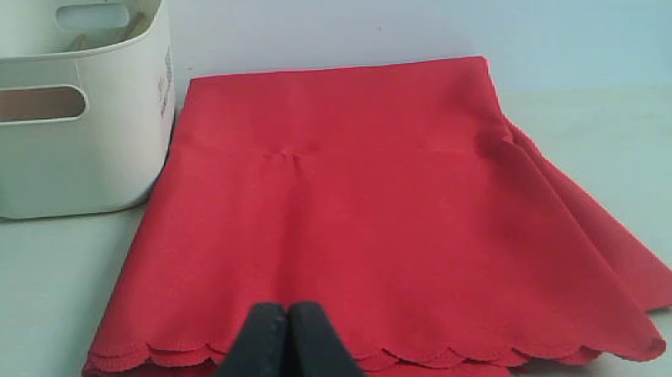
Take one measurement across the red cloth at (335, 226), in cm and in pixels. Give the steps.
Physical size ≈ 34.8 cm
Opposite edges: (144, 216), (639, 243)
Size in the image = √((639 − 144)² + (243 − 216)²) = 496 px
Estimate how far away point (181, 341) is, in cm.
35.3
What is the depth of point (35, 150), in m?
0.466
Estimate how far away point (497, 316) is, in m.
0.371
